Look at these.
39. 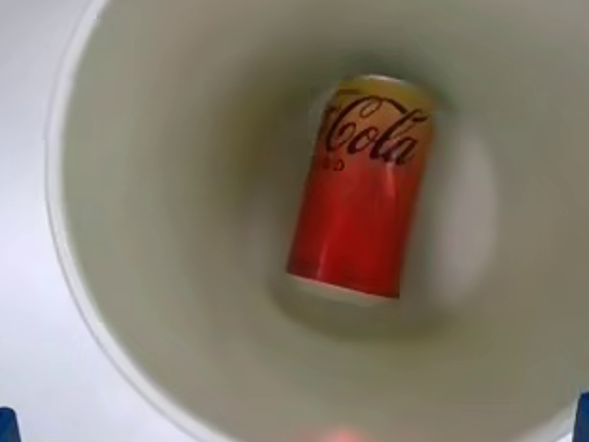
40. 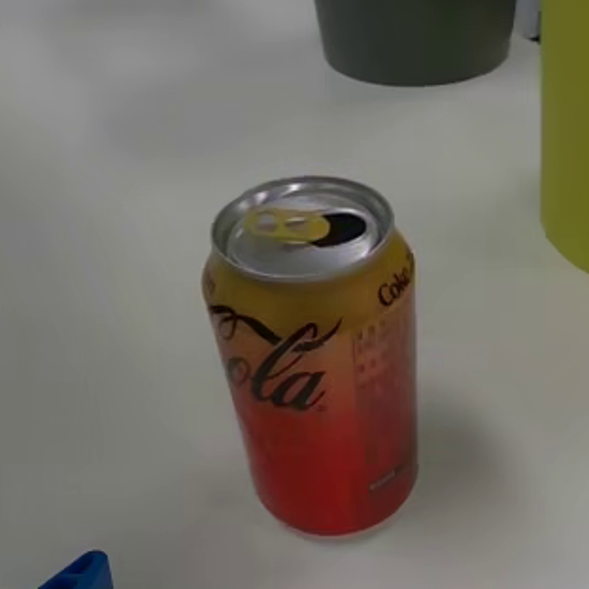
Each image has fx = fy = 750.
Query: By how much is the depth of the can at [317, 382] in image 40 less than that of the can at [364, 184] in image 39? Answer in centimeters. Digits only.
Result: 17.0
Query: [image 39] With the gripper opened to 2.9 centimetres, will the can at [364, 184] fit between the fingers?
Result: Nope.
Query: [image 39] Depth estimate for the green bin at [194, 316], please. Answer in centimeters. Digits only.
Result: 31.3
